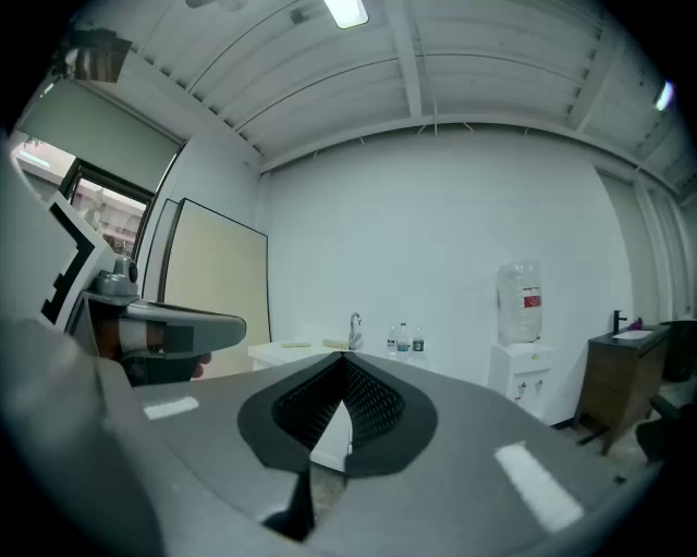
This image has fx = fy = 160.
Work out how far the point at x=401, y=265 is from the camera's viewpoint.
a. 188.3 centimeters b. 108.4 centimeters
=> b
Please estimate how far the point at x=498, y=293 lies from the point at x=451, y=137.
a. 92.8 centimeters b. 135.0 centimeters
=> b
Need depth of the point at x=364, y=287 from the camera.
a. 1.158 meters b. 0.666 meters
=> a
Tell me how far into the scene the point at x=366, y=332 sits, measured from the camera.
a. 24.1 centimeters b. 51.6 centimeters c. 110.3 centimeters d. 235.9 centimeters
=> c
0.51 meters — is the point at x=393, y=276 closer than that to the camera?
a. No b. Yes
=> a
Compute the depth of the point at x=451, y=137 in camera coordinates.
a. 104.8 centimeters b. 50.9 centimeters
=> a
